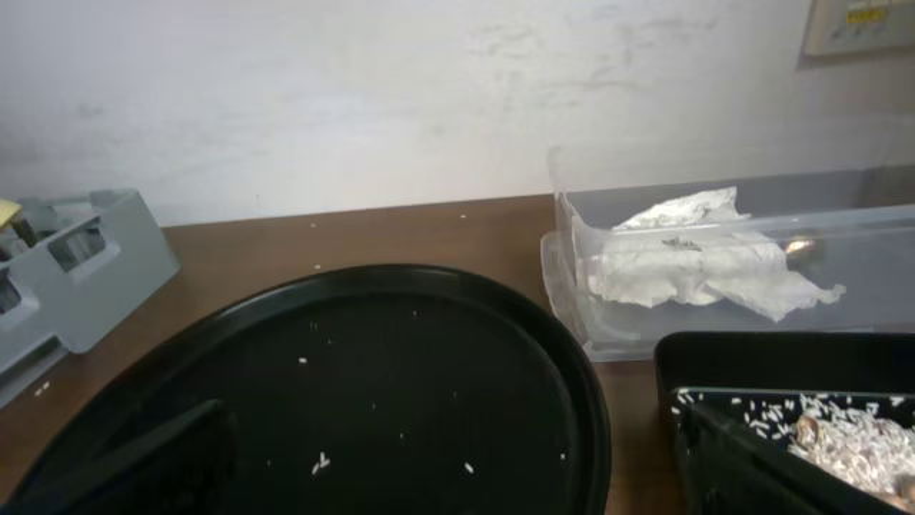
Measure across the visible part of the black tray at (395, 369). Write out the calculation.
True size ≈ 36.0 cm
Edges: (107, 388), (600, 390)
Apparent size = √((600 - 107)² + (390 - 388)²) = 493 px
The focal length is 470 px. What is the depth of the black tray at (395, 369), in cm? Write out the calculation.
Depth = focal length · true size / apparent size = 470 · 36.0 / 493 = 34.3 cm
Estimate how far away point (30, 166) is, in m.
0.643
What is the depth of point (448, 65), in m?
0.542
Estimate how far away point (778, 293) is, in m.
0.342
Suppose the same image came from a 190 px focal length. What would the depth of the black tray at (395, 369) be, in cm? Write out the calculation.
Depth = focal length · true size / apparent size = 190 · 36.0 / 493 = 13.9 cm
